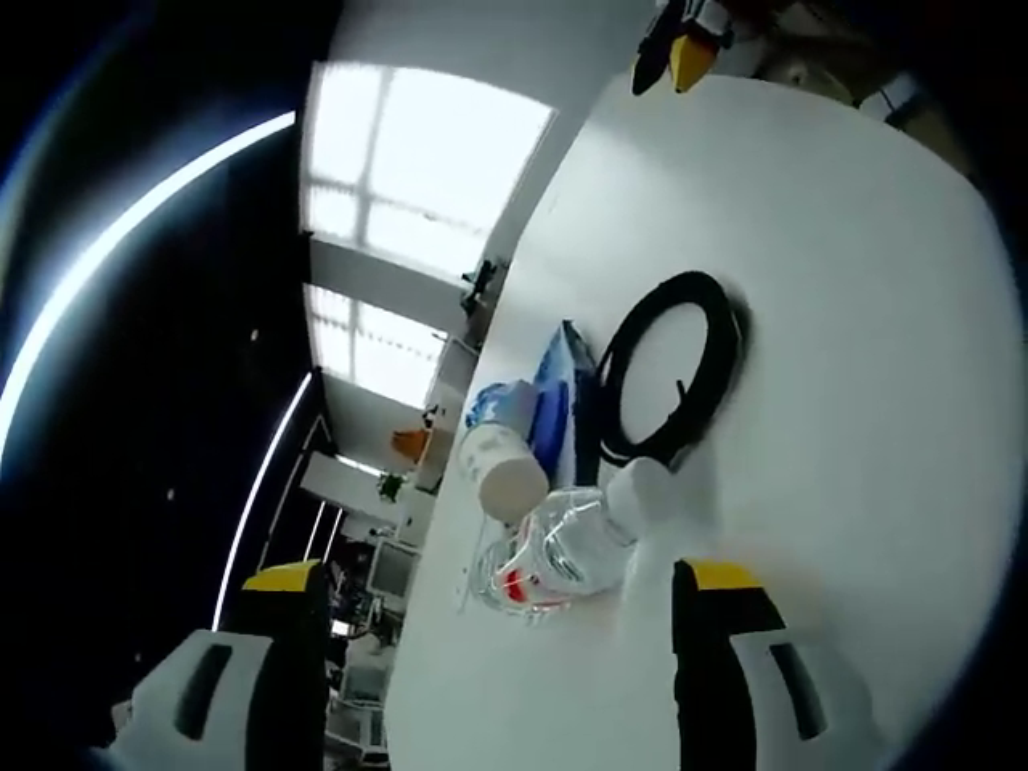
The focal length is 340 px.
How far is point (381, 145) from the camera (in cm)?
198.5
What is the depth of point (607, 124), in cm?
67.9
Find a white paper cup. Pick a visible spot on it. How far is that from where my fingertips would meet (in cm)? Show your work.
Where the fingertips would meet: pixel (502, 538), depth ≈ 12.4 cm
White paper cup: pixel (498, 461), depth ≈ 25.5 cm
Forward = object depth - fingertip depth = 25.5 - 12.4 = 13.1 cm
Right of the fingertips ≈ -0.6 cm
Down from the fingertips ≈ -0.9 cm
Straight-line distance = √(forward² + right² + down²) = √(13.1² + (-0.6)² + (-0.9)²) = 13.1 cm
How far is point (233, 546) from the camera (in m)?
2.95
